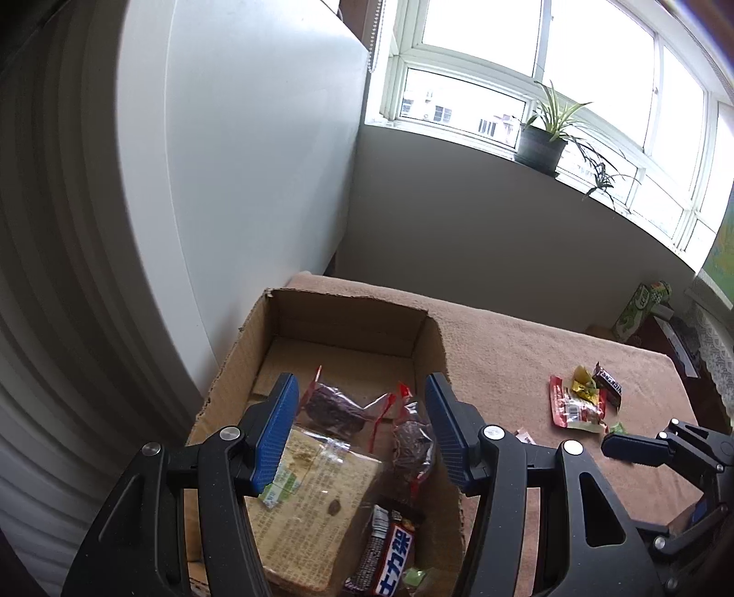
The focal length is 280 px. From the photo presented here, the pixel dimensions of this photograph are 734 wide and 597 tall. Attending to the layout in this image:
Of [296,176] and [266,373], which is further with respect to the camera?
[296,176]

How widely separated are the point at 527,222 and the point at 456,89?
3.028ft

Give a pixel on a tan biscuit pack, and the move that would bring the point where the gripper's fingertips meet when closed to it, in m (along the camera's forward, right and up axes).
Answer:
(317, 505), offset (0.009, -0.027, -0.088)

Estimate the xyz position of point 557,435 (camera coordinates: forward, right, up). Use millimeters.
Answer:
(229, 213, -142)

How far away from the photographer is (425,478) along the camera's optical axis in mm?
157

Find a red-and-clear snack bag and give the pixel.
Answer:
(574, 407)

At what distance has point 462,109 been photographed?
3.627 feet

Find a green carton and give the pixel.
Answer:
(640, 312)

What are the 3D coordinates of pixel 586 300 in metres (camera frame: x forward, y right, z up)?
(0.764, 0.796, 0.015)

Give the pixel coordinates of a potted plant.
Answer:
[546,138]

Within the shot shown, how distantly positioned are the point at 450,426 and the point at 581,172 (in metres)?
1.764

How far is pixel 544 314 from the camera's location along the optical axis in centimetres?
83.5

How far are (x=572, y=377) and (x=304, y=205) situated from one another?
1.479ft

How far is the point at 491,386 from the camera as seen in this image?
0.909 feet

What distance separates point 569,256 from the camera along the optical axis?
0.691 metres

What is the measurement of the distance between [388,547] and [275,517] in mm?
74

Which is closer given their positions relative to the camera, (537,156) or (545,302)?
(537,156)

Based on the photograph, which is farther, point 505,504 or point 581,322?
point 581,322

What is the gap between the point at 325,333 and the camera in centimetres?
28.4

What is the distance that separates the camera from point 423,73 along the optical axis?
1.020 meters

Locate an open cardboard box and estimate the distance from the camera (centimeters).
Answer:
[358, 322], 27.5 centimeters

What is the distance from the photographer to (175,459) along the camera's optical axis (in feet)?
0.204

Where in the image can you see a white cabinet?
(239, 161)
